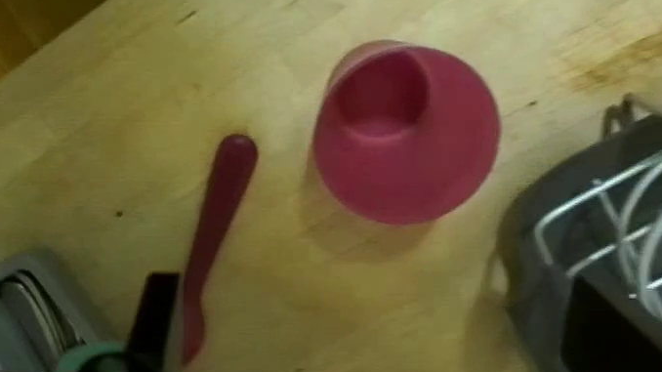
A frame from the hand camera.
camera-nearest of the point at (364, 318) and the point at (310, 42):
The point at (310, 42).
sensor-to-point at (48, 262) distance:
37.9 centimetres.
true distance the point at (560, 47) to the point at (310, 42):
12.5 centimetres.
sensor-to-point at (545, 337) distance:
40.3 centimetres.
the point at (527, 20) camera depth:
37.7 centimetres.
camera-to-point at (610, 94) distance:
39.3 centimetres.
the point at (560, 47) range from camera:
38.3 centimetres.
the point at (364, 318) ↔ the point at (610, 94) distance:
17.9 centimetres.
